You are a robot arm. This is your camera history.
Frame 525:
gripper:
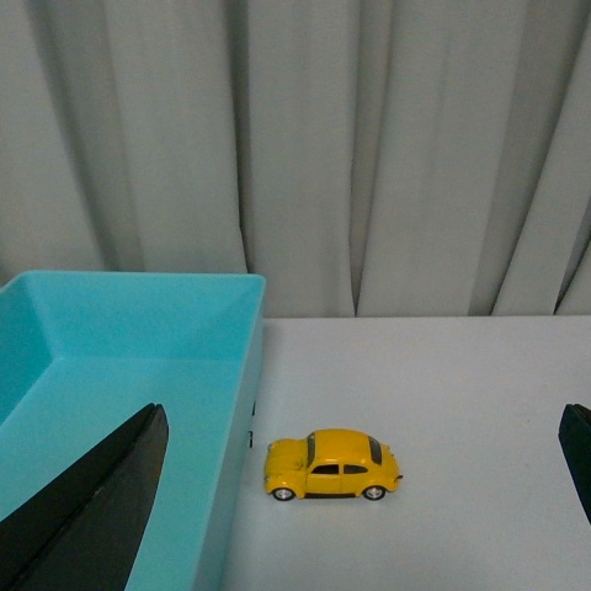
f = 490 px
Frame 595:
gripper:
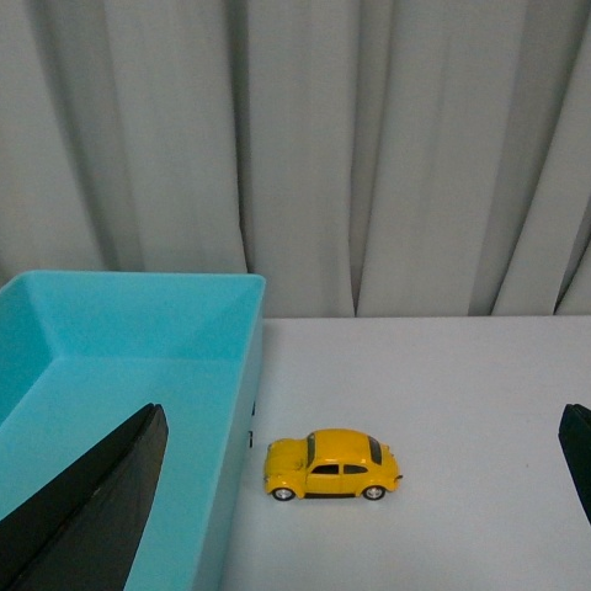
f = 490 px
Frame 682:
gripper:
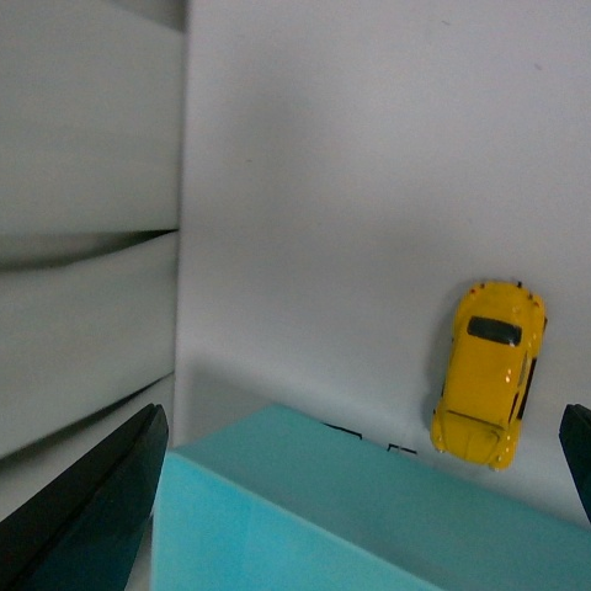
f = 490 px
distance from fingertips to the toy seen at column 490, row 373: 6.4 inches.
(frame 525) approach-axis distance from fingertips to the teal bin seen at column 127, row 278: 13.0 inches.
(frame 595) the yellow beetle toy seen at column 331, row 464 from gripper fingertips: 10.7 inches.
